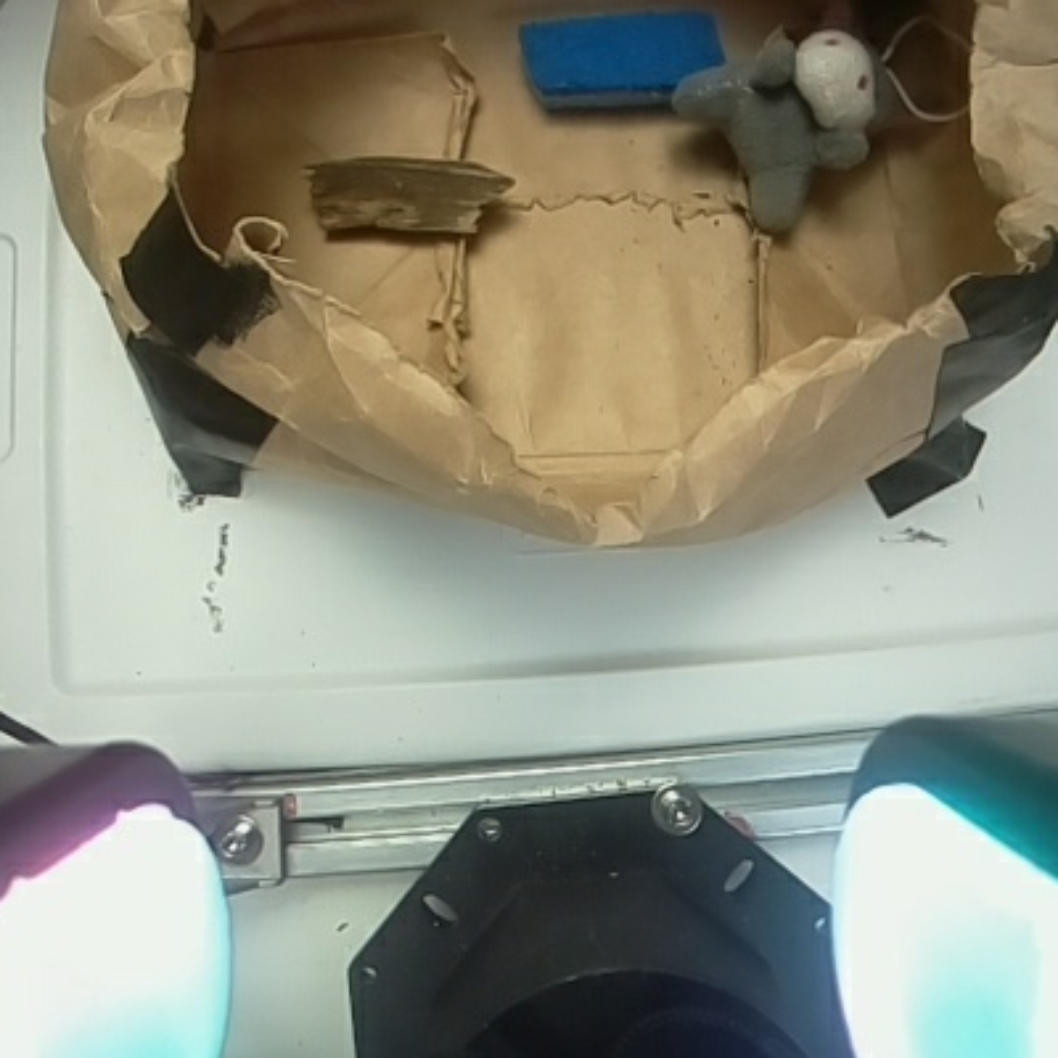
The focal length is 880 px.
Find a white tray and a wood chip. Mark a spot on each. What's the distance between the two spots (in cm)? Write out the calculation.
White tray: pixel (562, 614), depth ≈ 29.3 cm
Wood chip: pixel (406, 194), depth ≈ 29.1 cm
Gap across the image ≈ 15.0 cm
Depth gap = 29.3 − 29.1 = 0.2 cm
Total distance = √(gap across the image² + depth gap²) = √(15.0² + 0.2²) = 15.0 cm
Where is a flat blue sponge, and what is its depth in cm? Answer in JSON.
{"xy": [617, 54], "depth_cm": 29.2}
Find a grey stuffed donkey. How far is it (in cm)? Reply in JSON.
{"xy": [789, 99], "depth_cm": 26.4}
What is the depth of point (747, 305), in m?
0.298
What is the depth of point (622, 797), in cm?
27.5
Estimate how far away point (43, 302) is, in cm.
31.5
